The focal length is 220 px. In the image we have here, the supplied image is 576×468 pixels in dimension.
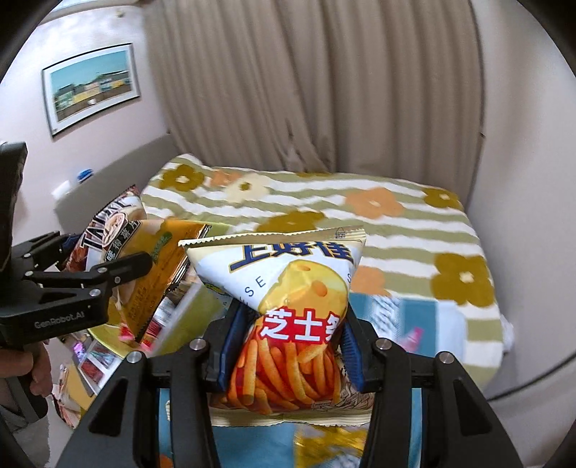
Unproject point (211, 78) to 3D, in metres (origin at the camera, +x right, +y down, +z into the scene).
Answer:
(-0.491, -1.073, 1.049)

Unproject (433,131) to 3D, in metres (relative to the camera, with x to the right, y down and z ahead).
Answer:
(0.847, -0.667, 0.950)

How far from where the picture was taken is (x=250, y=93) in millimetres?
1095

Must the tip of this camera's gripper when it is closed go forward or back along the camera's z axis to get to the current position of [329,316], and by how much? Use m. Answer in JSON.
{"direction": "back", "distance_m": 0.044}

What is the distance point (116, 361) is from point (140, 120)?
5.138 ft

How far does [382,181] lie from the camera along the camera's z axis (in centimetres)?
107.7

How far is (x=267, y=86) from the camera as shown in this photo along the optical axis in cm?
102.3

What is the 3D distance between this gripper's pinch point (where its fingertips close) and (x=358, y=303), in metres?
0.301

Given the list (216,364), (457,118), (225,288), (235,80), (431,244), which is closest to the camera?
(216,364)

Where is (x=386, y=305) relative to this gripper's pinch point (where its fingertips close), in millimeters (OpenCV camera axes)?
(185, 75, 248)

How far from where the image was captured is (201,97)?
3.809 feet

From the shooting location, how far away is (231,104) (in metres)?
1.178

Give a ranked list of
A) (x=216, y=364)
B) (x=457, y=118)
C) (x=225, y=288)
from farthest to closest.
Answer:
1. (x=457, y=118)
2. (x=225, y=288)
3. (x=216, y=364)

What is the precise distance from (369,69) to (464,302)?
1.149m

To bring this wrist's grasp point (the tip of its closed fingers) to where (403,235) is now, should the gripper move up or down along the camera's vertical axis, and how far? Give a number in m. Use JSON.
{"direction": "up", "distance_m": 0.076}

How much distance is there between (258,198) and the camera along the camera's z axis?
1.111m

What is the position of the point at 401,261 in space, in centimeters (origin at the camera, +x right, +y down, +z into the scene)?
(38.5, 5.2, 67.6)

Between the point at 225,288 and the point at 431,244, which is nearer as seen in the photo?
the point at 225,288

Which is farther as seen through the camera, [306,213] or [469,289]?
[306,213]

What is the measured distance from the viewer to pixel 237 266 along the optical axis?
0.104 metres

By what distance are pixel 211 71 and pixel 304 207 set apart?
1.087 meters

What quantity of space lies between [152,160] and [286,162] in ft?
3.160

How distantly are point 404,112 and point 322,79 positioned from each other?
49.2 cm

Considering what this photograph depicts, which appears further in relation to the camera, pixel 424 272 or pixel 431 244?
pixel 431 244

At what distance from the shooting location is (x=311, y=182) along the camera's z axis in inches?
45.53

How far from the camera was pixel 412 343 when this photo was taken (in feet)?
0.872

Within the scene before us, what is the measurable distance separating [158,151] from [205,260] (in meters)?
1.661
